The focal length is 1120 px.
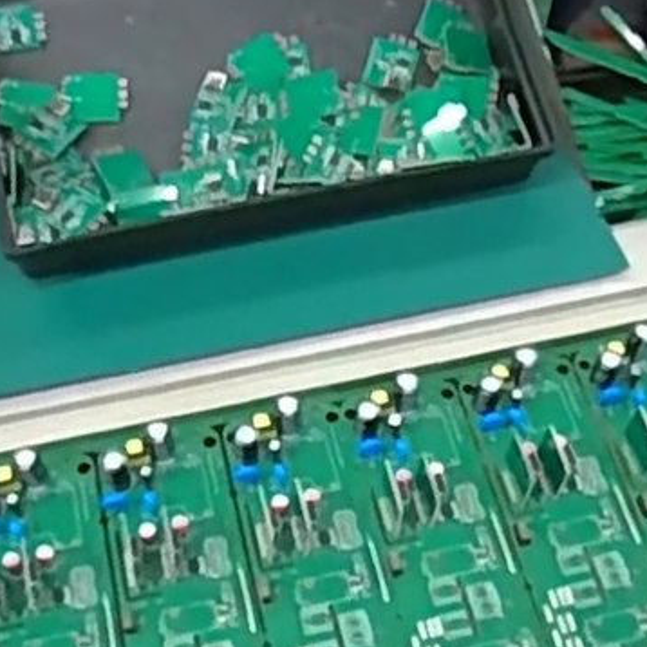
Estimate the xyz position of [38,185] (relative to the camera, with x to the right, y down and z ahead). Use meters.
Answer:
(-0.114, -0.055, 0.450)

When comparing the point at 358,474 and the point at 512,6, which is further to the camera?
the point at 512,6

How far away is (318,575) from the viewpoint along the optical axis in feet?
1.312

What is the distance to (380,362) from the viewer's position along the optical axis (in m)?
0.447

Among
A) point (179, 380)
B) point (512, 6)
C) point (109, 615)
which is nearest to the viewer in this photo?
point (109, 615)

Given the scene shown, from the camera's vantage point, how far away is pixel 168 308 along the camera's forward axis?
458 millimetres

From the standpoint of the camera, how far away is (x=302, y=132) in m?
0.472

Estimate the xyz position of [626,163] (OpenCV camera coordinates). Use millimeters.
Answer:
(165, -87, 616)

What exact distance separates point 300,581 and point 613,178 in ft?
1.043

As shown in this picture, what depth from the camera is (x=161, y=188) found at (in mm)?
462

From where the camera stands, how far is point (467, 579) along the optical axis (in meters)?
0.399

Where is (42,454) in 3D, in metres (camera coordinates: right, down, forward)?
(-0.107, 0.050, 0.422)

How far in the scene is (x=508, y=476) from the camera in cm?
42.1

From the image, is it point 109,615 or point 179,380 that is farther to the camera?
point 179,380

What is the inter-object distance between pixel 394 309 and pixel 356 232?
39 millimetres

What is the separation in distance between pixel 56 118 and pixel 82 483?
0.511ft

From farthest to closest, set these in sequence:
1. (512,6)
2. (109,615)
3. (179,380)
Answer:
(512,6) > (179,380) > (109,615)

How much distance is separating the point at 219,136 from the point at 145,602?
19.6 cm

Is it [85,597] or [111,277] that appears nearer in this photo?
[85,597]

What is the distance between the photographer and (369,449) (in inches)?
16.67

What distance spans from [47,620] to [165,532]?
0.051m

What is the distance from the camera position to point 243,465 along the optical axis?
0.416 meters

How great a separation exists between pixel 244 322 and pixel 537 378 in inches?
4.72
